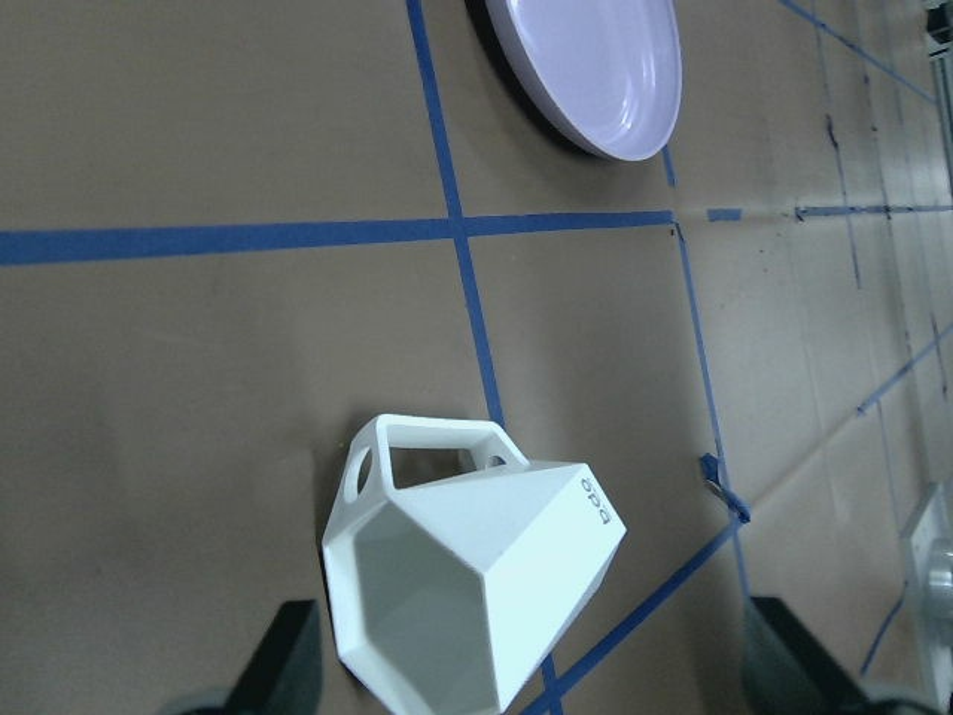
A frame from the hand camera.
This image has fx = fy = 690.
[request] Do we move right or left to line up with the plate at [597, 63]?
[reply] right
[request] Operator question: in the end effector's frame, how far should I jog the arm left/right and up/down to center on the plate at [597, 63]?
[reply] 2.5 inches to the right, then 8.5 inches up
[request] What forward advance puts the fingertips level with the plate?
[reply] 11.9 inches
